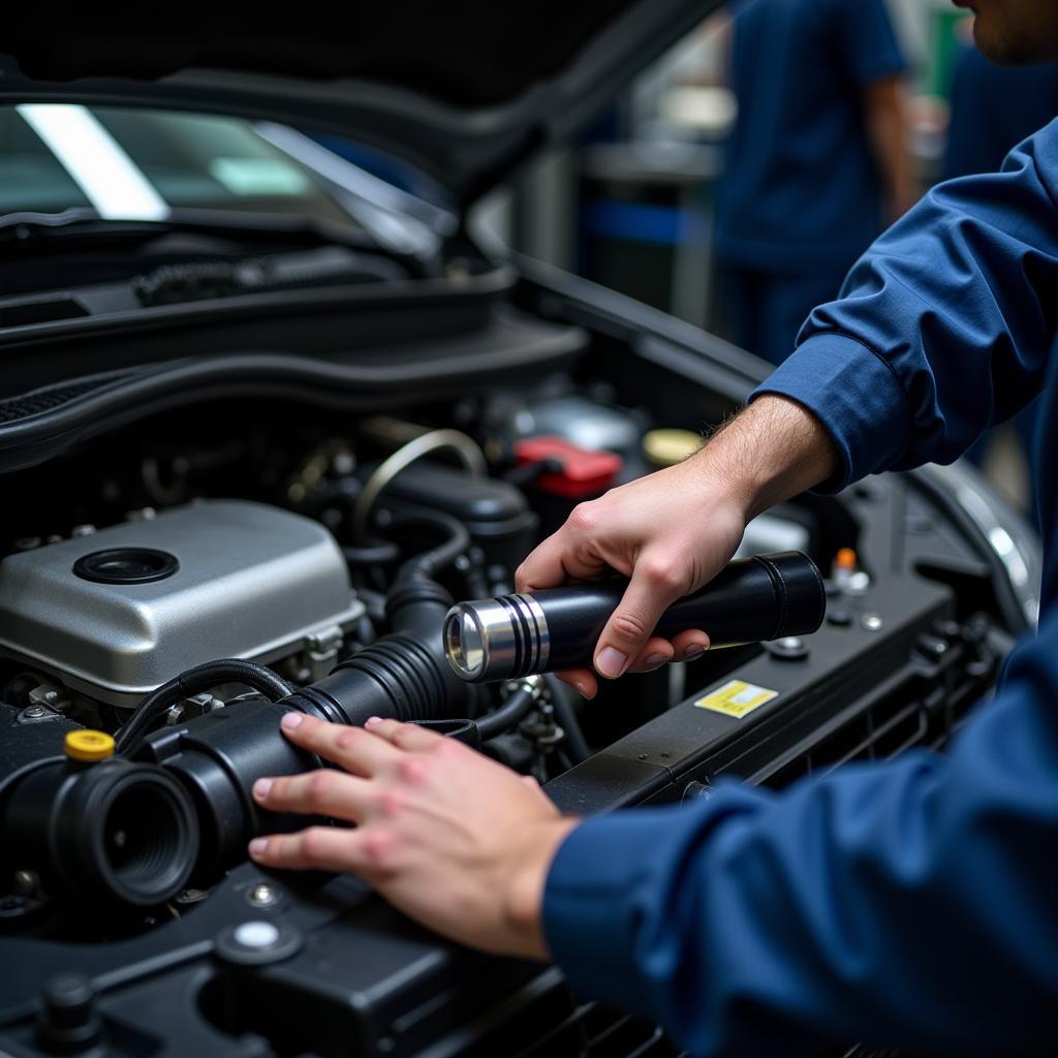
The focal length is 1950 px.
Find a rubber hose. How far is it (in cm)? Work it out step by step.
Pixel: (198, 686)
Opposite edges: (118, 733), (270, 668)
Apparent size = sqrt((270 - 118)^2 + (733 - 668)^2) = 165 px
Real size: about 8.5 cm
Distance = focal length * real size / apparent size = 1950 * 8.5 / 165 = 100.5 cm
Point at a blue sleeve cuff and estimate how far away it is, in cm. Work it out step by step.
Pixel: (601, 905)
Opposite edges: (595, 996), (608, 816)
Apparent size = sqrt((608 - 595)^2 + (996 - 816)^2) = 180 px
Real size: about 7.8 cm
Distance = focal length * real size / apparent size = 1950 * 7.8 / 180 = 84.5 cm
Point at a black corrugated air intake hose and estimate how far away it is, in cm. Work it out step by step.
Pixel: (338, 699)
Opposite edges: (191, 795), (468, 543)
Apparent size = sqrt((468 - 191)^2 + (795 - 543)^2) = 374 px
Real size: about 19.2 cm
Distance = focal length * real size / apparent size = 1950 * 19.2 / 374 = 100.1 cm
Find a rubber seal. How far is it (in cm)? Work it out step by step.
Pixel: (126, 565)
Opposite edges: (73, 567), (179, 564)
Apparent size = sqrt((179 - 73)^2 + (567 - 564)^2) = 106 px
Real size: about 6.0 cm
Distance = focal length * real size / apparent size = 1950 * 6.0 / 106 = 110.4 cm
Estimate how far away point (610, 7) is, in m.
1.487
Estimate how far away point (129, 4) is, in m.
1.216
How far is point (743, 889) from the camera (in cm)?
81.8
